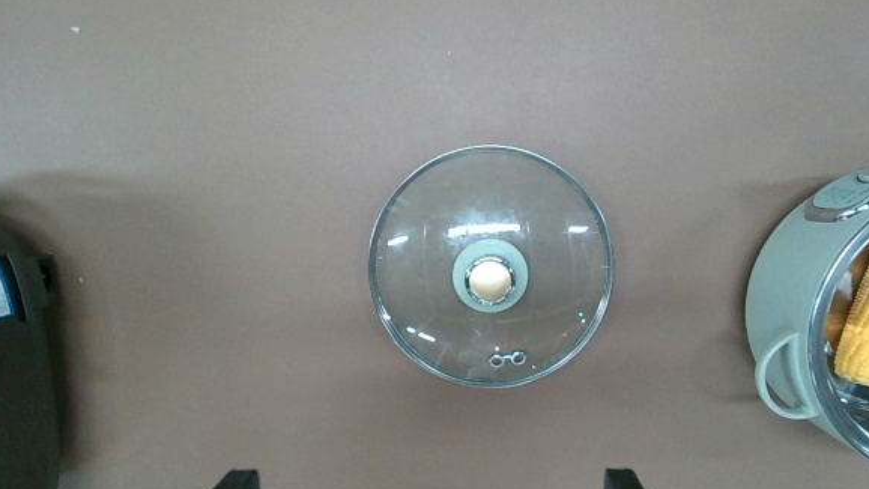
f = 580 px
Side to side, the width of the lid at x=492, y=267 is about 9.4 in.
